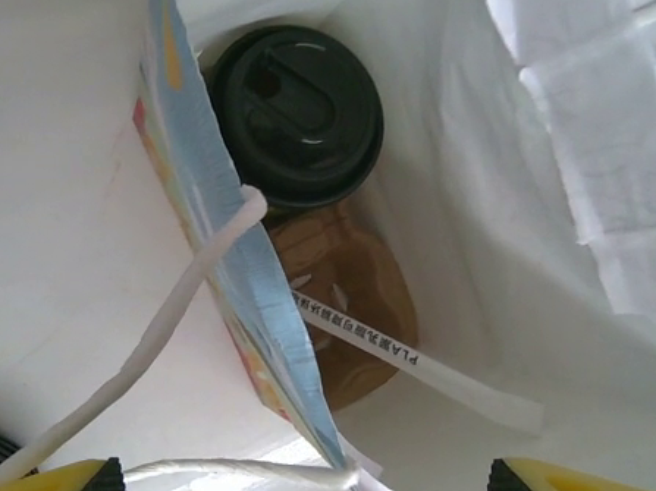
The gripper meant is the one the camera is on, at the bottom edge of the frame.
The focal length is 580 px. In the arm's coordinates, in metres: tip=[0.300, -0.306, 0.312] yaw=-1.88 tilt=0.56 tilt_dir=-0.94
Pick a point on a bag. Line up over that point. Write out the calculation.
Bag: pixel (586, 405)
Spot straight below the gripper: (145, 326)
Offset right in the picture ≈ 0.164 m
Offset up in the picture ≈ -0.024 m
Picture right, in the arm's axes = (cos(yaw), sin(yaw)) = (cos(-1.88), sin(-1.88)) = (-0.304, -0.953)
Picture up, in the arm's axes = (-sin(yaw), cos(yaw)) = (0.953, -0.304)
Move = offset right × picture right + offset up × picture up = 0.164 × (-0.304, -0.953) + (-0.024) × (0.953, -0.304) = (-0.073, -0.149) m
New position = tip + move = (0.300, -0.306) + (-0.073, -0.149) = (0.227, -0.455) m
Length of the move = √((-0.073)² + (-0.149)²) = 0.166 m
Lined up to begin with (within 0.02 m)? 0.166 ≥ 0.02, so no
